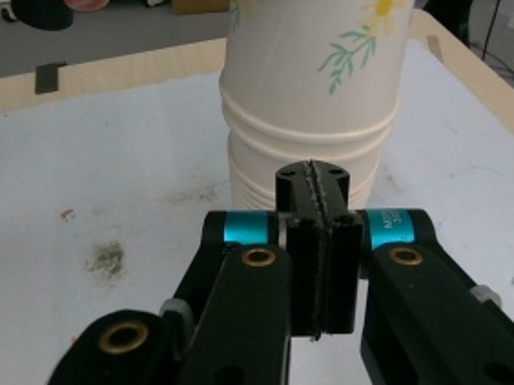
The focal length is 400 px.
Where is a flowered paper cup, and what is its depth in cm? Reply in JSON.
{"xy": [310, 77], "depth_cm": 12.6}
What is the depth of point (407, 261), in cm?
7.4
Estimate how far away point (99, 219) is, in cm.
27.2
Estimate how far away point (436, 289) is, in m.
0.066
